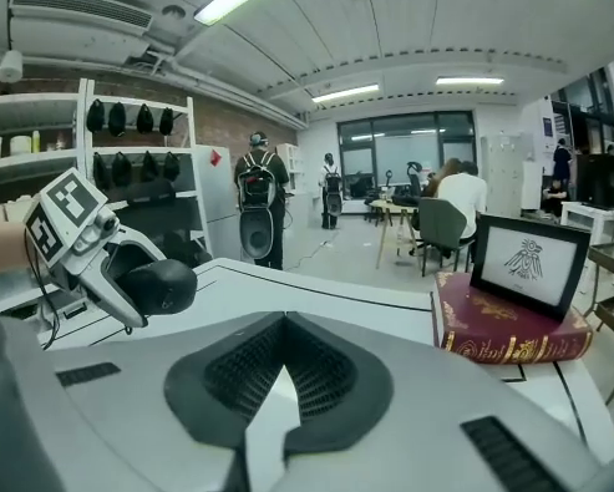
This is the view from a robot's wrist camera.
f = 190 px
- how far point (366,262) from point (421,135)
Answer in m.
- 3.82 m
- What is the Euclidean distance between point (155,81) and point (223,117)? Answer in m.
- 1.25 m
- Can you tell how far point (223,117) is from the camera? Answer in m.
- 2.47 m
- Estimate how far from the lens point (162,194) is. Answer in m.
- 1.06 m
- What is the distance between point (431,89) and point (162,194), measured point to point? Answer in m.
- 5.14 m
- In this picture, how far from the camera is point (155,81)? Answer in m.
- 1.34 m
